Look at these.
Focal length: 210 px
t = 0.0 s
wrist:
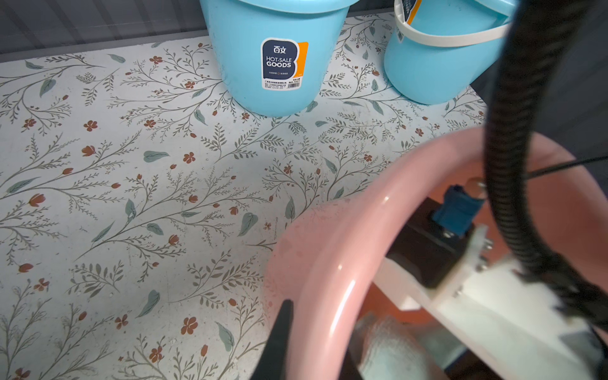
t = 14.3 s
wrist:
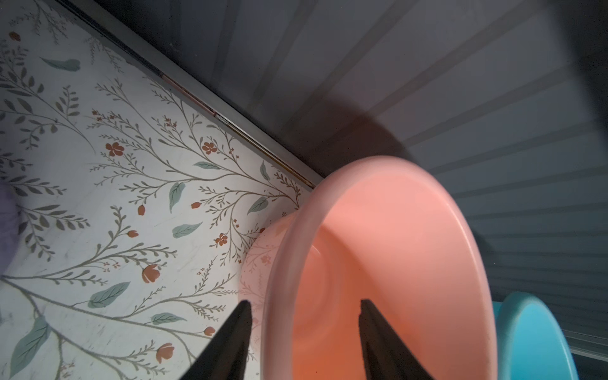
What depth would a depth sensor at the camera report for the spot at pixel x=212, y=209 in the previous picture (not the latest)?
282 millimetres from the camera.
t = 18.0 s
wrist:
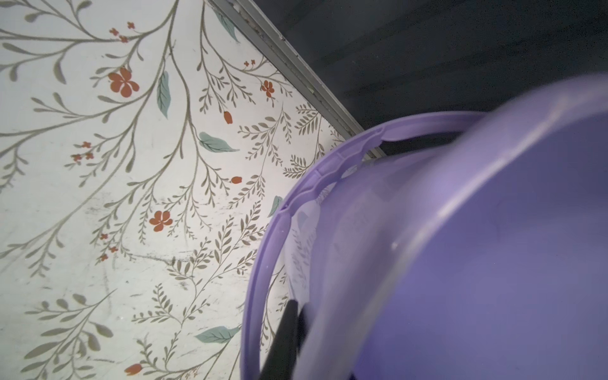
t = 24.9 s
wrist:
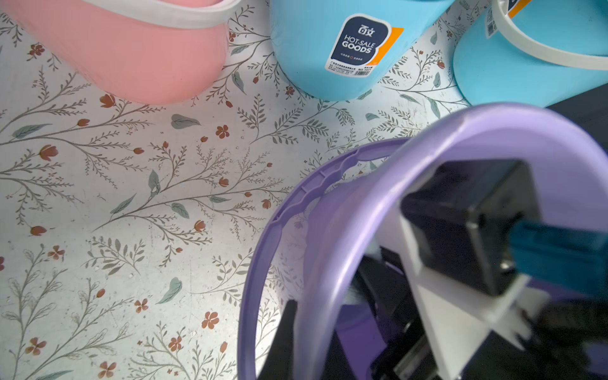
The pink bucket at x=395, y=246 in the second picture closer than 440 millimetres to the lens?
Yes
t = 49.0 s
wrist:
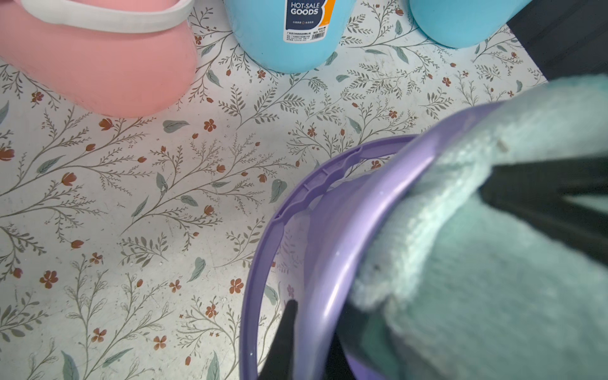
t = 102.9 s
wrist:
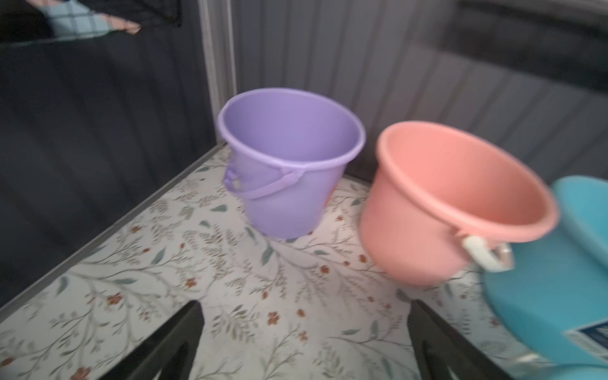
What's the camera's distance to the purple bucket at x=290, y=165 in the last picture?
I'd estimate 236 millimetres.
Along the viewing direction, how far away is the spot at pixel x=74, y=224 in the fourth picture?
Looks like 212 millimetres.
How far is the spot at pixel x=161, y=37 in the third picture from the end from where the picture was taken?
160 millimetres from the camera.
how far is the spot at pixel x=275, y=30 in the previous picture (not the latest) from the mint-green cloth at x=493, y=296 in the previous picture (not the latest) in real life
roughly 282 millimetres
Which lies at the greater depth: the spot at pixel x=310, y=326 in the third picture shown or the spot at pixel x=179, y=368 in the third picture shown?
The spot at pixel x=179, y=368 in the third picture shown, I'd say.
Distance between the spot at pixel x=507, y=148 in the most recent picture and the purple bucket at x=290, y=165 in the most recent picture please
Roughly 422 millimetres in a straight line.
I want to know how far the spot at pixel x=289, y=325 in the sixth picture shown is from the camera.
I'd say 287 millimetres.
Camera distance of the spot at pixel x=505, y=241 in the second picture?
The spot at pixel x=505, y=241 in the second picture sits about 319 millimetres away.
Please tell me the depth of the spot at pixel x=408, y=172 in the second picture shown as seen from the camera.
About 163 millimetres from the camera.
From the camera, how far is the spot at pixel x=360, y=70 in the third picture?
250 millimetres, roughly.
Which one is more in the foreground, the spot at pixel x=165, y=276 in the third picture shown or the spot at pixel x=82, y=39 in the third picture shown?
Should be the spot at pixel x=82, y=39 in the third picture shown.
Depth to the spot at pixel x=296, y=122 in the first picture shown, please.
That's 361 millimetres.
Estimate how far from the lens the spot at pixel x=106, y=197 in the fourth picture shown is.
It's 223 millimetres away.
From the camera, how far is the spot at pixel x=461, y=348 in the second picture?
Its depth is about 181 millimetres.
